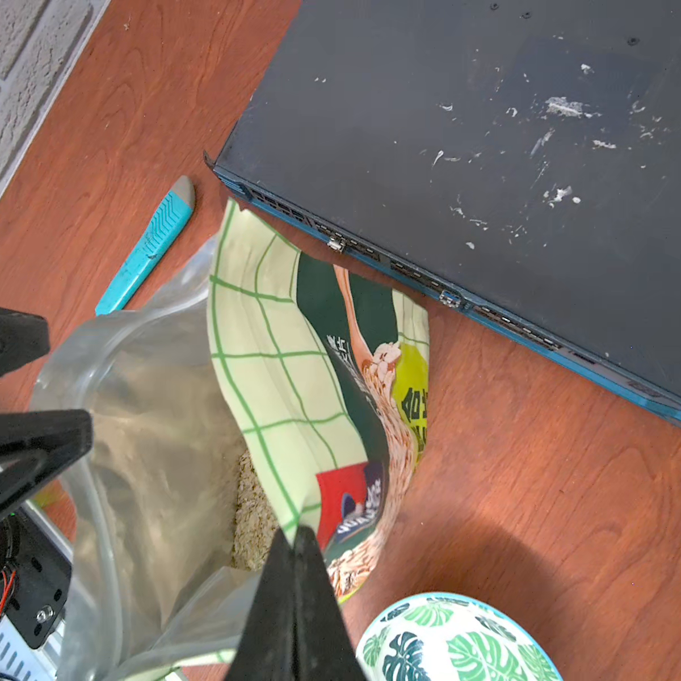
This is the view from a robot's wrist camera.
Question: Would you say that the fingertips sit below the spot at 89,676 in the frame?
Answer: no

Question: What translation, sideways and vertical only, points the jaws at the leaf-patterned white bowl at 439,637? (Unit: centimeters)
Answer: right 9.6cm, down 20.2cm

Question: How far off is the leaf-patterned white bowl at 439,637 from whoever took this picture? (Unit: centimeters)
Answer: about 26.2cm

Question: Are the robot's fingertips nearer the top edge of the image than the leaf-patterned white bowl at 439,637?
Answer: yes

